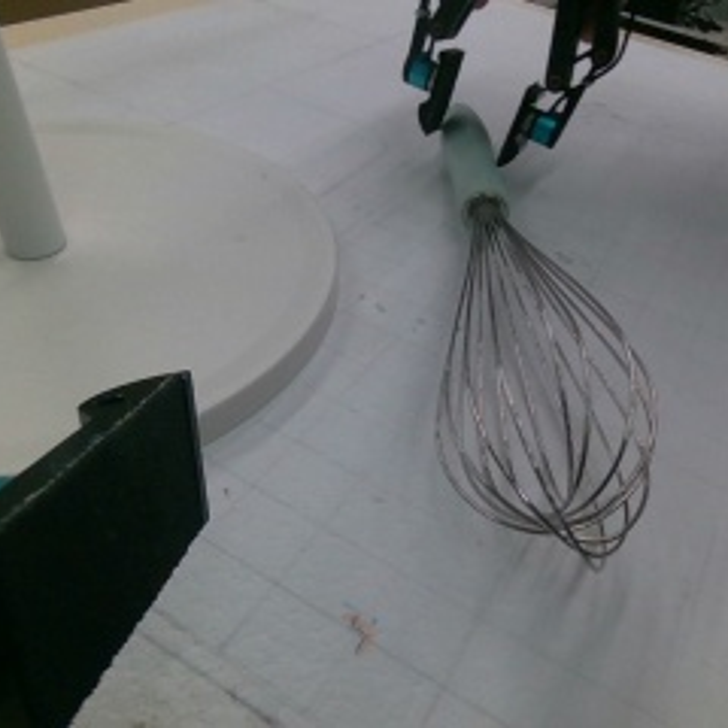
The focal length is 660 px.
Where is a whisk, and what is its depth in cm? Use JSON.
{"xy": [544, 417], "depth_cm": 21.9}
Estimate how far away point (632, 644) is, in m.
0.163
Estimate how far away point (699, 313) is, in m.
0.279
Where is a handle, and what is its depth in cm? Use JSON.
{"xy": [468, 147], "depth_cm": 32.3}
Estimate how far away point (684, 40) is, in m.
2.913
